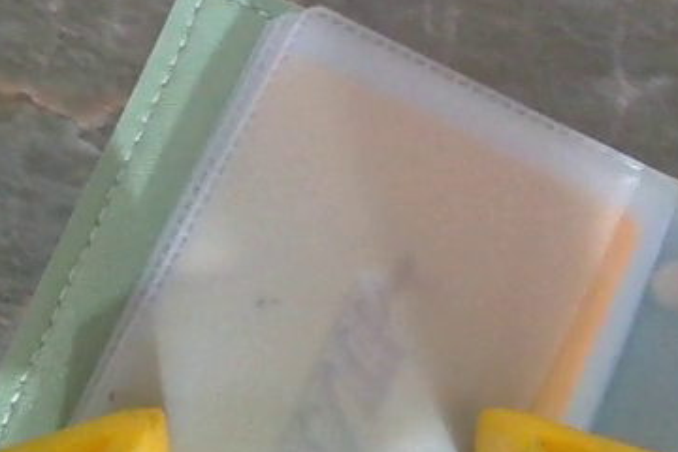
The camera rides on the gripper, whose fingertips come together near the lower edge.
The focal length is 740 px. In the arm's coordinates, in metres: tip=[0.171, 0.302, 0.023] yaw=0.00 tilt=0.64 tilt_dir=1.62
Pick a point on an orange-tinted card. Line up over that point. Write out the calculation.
Orange-tinted card: at (464, 204)
Going straight down, the gripper lands at: (323, 443)
Offset right in the image ≈ 0.019 m
Offset up in the image ≈ 0.031 m
Image right, in the arm's axes = (cos(yaw), sin(yaw)) = (cos(0.00), sin(0.00)) = (1.000, 0.000)
Image up, in the arm's axes = (-sin(yaw), cos(yaw)) = (0.000, 1.000)
Move = offset right · image right + offset up · image up = 0.019 · (1.000, 0.000) + 0.031 · (0.000, 1.000) = (0.019, 0.031) m
Target = tip + move = (0.171, 0.302) + (0.019, 0.031) = (0.190, 0.333) m
Length of the move = √(0.019² + 0.031²) = 0.036 m
Already lined up (within 0.02 m)? 0.036 ≥ 0.02, so no
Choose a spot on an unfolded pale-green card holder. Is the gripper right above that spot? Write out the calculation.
Unfolded pale-green card holder: at (95, 290)
Going straight down, the gripper lands at: (323, 443)
Offset right in the image ≈ -0.033 m
Offset up in the image ≈ 0.020 m
Image right, in the arm's axes = (cos(yaw), sin(yaw)) = (cos(0.00), sin(0.00)) = (1.000, 0.000)
Image up, in the arm's axes = (-sin(yaw), cos(yaw)) = (0.000, 1.000)
Move = offset right · image right + offset up · image up = -0.033 · (1.000, 0.000) + 0.020 · (0.000, 1.000) = (-0.033, 0.020) m
Target = tip + move = (0.171, 0.302) + (-0.033, 0.020) = (0.138, 0.322) m
Length of the move = √((-0.033)² + 0.020²) = 0.039 m
Lined up (within 0.02 m)? 0.039 ≥ 0.02, so no
